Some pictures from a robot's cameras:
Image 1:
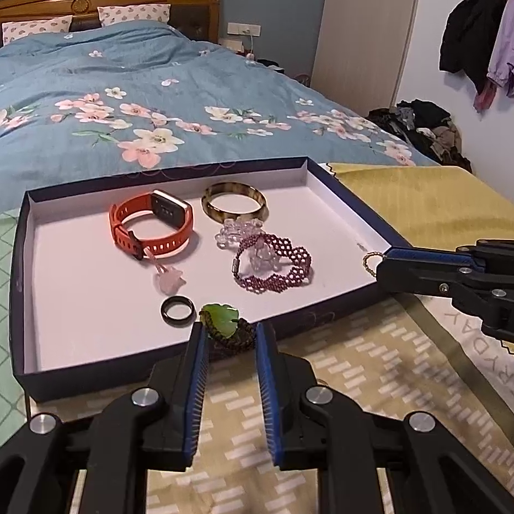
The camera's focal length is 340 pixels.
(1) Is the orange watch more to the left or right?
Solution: left
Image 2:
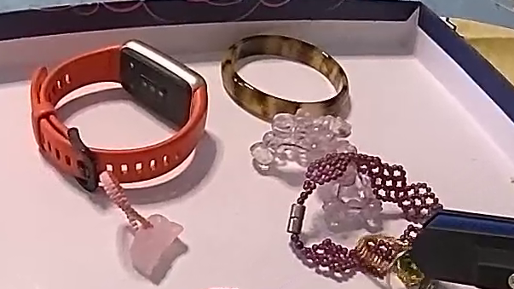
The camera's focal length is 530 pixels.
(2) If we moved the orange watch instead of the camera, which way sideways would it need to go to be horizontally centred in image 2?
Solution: right
